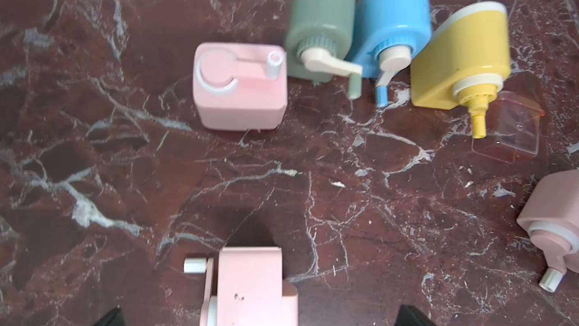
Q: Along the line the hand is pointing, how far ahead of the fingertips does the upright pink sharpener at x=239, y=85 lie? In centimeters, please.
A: Still 16.4 cm.
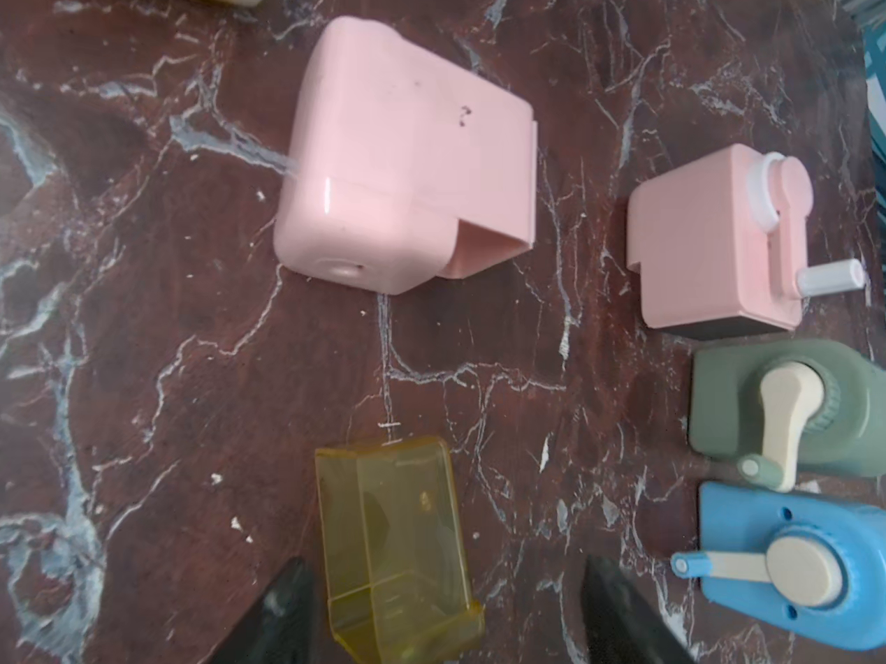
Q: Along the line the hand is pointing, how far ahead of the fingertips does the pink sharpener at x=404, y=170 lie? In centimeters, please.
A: Still 7.6 cm.
